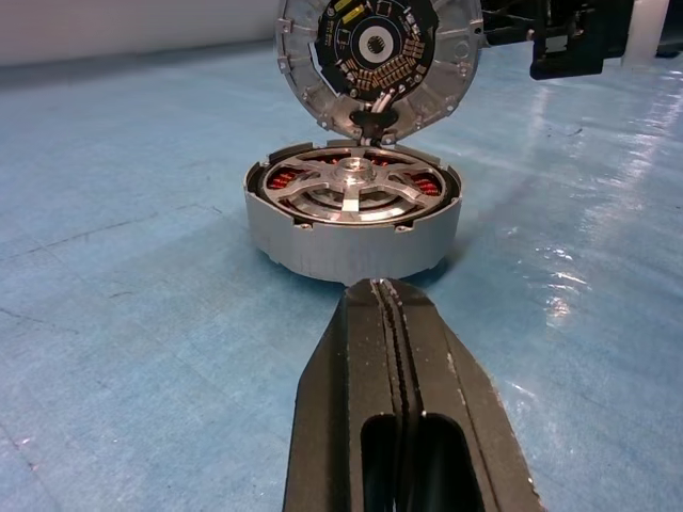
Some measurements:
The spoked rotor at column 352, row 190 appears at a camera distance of 7.0 in.
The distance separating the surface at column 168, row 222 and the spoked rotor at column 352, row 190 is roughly 4.2 in.
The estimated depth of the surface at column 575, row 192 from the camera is 10.6 in.
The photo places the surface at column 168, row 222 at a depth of 8.7 in.
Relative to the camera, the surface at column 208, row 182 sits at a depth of 10.2 in.
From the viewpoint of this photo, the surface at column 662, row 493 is 4.5 in away.
